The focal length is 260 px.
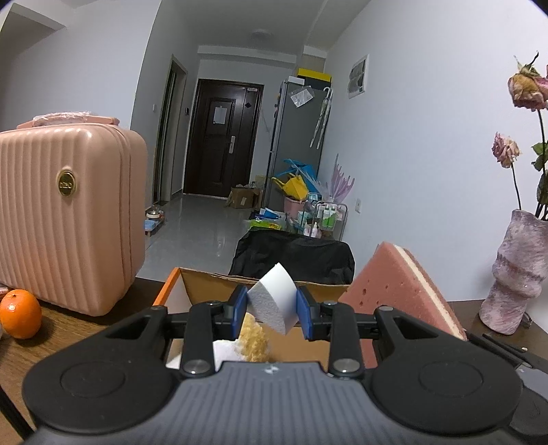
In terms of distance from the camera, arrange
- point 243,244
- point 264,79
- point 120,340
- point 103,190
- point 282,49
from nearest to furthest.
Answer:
point 120,340
point 103,190
point 243,244
point 282,49
point 264,79

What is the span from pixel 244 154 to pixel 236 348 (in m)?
4.436

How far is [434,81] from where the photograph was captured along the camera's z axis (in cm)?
86.5

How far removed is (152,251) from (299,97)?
7.093 ft

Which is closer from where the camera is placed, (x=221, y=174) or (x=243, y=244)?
(x=243, y=244)

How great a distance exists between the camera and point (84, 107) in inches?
73.76

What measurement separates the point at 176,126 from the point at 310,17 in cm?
237.3

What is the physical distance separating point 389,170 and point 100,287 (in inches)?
55.91

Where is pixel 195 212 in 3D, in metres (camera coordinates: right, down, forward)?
(-1.072, -0.231, 3.424)

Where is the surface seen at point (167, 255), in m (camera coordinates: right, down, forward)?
(-0.920, 0.228, 2.107)

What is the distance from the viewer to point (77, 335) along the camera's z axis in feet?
0.723

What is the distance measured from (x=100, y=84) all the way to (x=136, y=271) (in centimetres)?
262.8

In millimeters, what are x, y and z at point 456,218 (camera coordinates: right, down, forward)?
(679, -38, 775)

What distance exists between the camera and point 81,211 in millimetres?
205

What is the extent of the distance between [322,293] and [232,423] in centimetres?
30.1

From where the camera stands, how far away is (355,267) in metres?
1.581

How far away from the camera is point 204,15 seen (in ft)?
7.728

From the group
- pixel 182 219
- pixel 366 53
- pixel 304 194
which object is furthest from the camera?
pixel 182 219

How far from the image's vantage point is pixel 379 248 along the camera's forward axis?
0.596 ft

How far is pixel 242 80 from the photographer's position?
3.899 metres

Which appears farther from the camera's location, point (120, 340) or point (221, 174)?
point (221, 174)

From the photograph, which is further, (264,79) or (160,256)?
(264,79)

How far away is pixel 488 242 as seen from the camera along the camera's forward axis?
60.2 cm
